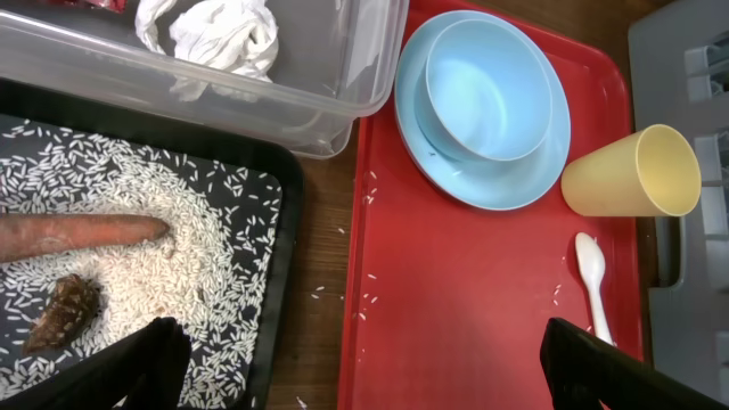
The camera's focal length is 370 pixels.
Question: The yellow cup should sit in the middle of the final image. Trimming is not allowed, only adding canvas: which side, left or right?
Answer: right

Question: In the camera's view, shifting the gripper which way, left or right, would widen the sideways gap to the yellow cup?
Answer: left

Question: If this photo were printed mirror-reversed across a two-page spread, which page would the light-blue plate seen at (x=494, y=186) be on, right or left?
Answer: left

